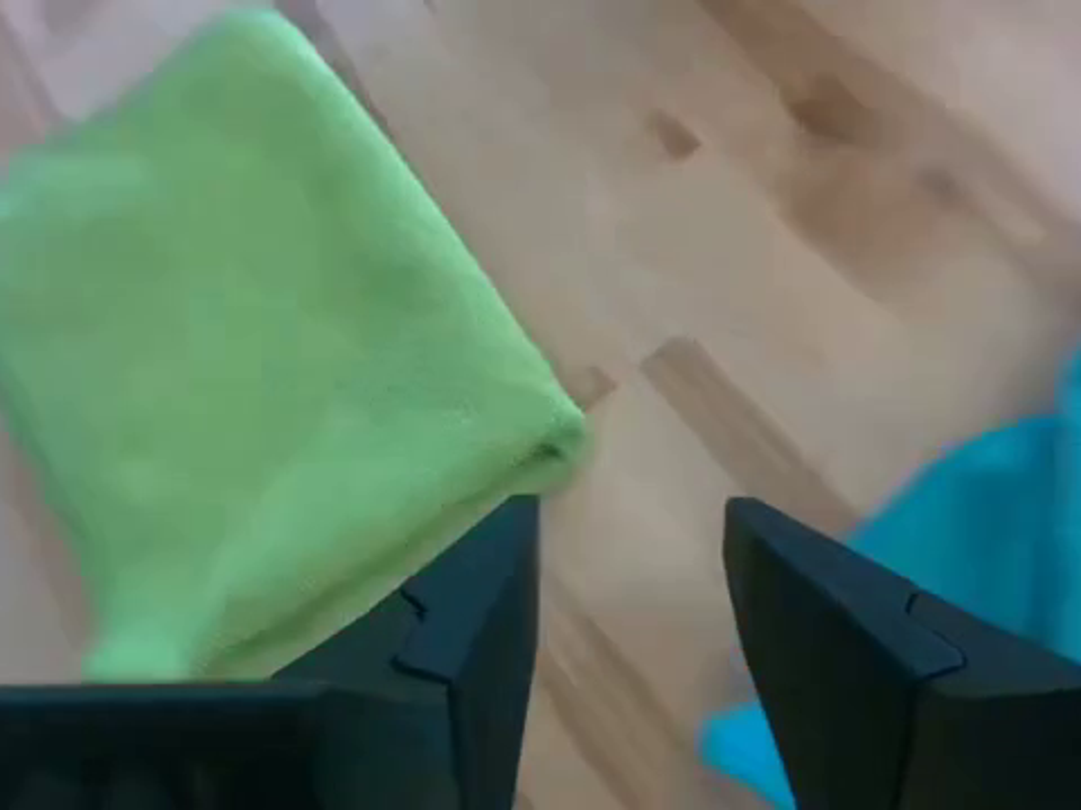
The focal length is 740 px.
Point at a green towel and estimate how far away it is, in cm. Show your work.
Pixel: (282, 401)
Endpoints: (41, 480), (442, 217)
Size in the image = sqrt((442 - 41)^2 + (480 - 217)^2) = 480 px
Real size: about 15.8 cm
Depth = focal length * real size / size in the image = 740 * 15.8 / 480 = 24.4 cm
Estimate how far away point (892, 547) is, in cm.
19.0
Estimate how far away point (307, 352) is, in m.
0.235
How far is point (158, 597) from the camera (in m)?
0.223
